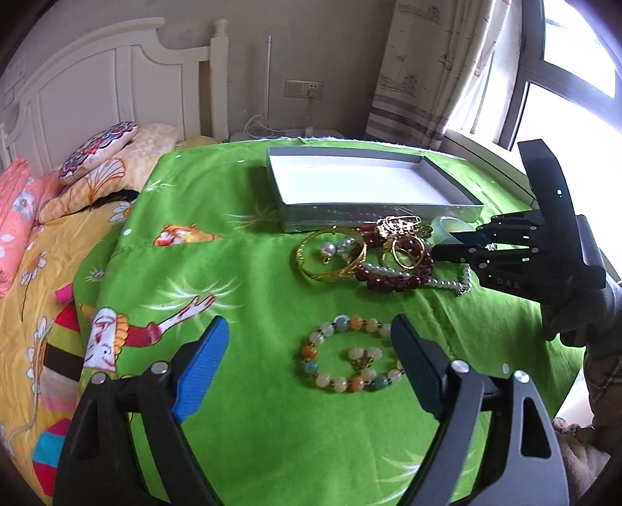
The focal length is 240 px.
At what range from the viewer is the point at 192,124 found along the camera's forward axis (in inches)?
33.81

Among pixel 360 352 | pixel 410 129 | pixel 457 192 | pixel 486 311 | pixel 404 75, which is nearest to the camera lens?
pixel 360 352

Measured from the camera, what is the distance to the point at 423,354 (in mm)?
76

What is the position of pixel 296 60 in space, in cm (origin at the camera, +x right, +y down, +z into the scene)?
(-6.3, -88.2, 80.7)

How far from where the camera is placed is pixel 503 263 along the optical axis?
14.9cm

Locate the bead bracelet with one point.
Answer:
[350,354]

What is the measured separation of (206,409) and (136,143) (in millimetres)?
907

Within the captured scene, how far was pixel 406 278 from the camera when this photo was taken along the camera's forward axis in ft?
0.646

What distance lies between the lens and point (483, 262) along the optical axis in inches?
6.47

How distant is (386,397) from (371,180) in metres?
0.300

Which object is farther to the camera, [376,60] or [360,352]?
[376,60]

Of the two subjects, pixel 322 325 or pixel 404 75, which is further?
pixel 404 75

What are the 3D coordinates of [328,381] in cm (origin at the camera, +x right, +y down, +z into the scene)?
(1.1, 7.6, 13.2)

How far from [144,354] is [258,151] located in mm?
368

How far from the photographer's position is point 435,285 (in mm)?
201

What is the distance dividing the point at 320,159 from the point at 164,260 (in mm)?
276

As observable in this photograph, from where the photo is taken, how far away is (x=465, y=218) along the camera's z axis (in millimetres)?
285

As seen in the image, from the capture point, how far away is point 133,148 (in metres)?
0.598
